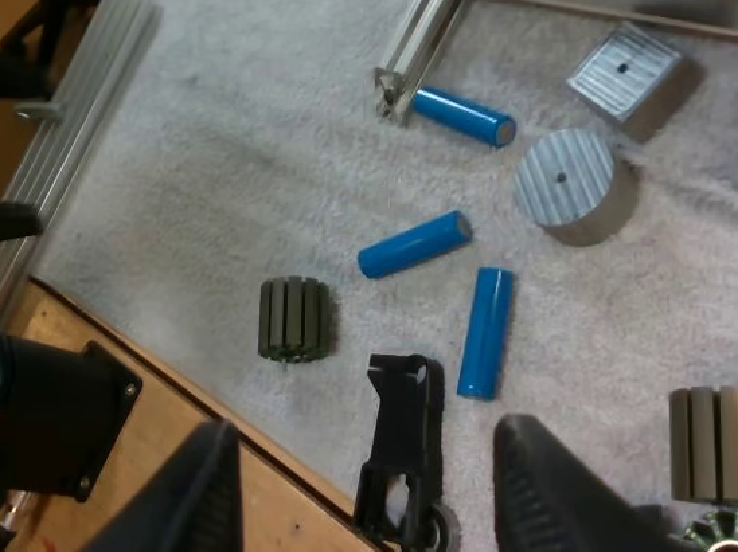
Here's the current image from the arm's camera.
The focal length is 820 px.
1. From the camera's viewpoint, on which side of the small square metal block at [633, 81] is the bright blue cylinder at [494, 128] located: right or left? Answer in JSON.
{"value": "left"}
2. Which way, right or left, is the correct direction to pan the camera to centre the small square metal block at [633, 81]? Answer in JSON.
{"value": "right"}
